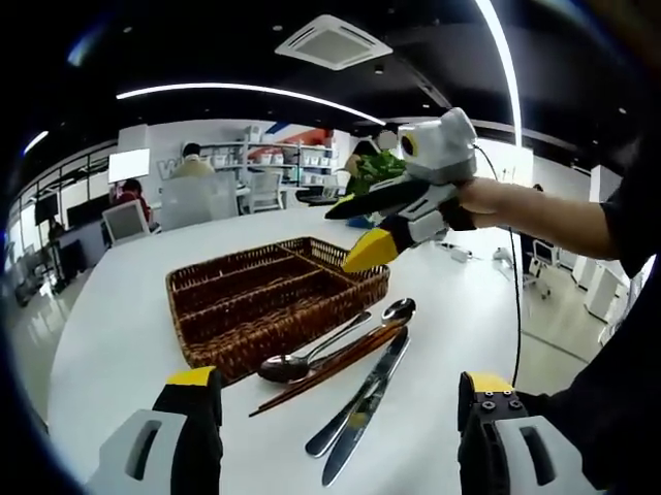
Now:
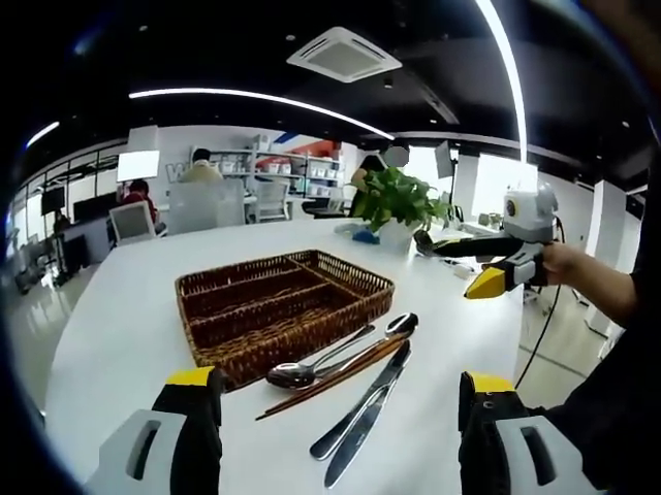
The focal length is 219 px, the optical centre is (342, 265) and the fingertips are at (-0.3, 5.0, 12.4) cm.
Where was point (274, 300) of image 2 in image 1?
[265, 290]
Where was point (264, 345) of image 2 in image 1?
[254, 338]
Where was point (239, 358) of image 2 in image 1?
[228, 352]
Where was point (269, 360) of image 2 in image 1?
[261, 354]
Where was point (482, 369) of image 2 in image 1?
[482, 356]
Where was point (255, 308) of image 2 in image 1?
[246, 299]
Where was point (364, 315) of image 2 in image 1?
[359, 301]
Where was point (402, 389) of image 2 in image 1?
[400, 379]
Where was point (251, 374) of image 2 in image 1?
[243, 369]
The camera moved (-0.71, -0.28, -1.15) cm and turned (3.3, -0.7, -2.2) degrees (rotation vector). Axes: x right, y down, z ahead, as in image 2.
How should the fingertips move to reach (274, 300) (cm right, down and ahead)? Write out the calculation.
Same point in image 1: (265, 290)
Lens distortion: small
With the camera's turn undone = (265, 290) rotated by (-3.3, 0.7, 2.2) degrees = (266, 300)
Shift in x = 266 - 274 = -8 px, too small to triangulate
Depth by eye ≈ 29.8 cm
Right of the camera ≈ -9.7 cm
Down from the camera ≈ 5.0 cm
From the fingertips = (right, down, depth) - fingertips = (-9.7, 5.0, 29.8) - (-0.3, 5.0, 12.4) = (-9.4, 0.0, 17.4) cm
Between the fingers? no
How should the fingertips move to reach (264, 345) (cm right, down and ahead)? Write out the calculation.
Same point in image 1: (254, 338)
Lens distortion: too large to triangulate
Depth by eye ≈ 20.1 cm
Right of the camera ≈ -7.8 cm
Down from the camera ≈ 8.2 cm
From the fingertips = (right, down, depth) - fingertips = (-7.8, 8.2, 20.1) - (-0.3, 5.0, 12.4) = (-7.5, 3.2, 7.7) cm
Between the fingers? no
